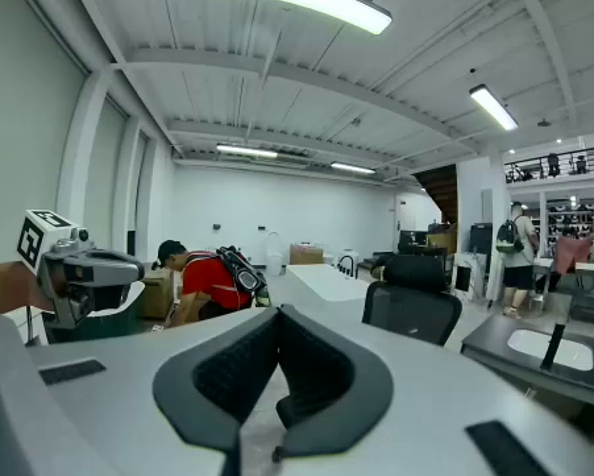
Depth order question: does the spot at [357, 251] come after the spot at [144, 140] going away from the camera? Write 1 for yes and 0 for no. 1
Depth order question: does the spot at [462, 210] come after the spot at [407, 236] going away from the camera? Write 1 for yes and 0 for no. 0
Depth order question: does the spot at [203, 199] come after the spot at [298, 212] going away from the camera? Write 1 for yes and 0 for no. 0
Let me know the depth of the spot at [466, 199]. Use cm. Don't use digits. Three hundred fifty-eight centimetres
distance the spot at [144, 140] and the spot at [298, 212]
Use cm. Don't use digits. Three hundred eighty-one centimetres
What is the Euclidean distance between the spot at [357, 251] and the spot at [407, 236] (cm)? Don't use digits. One hundred forty-six centimetres
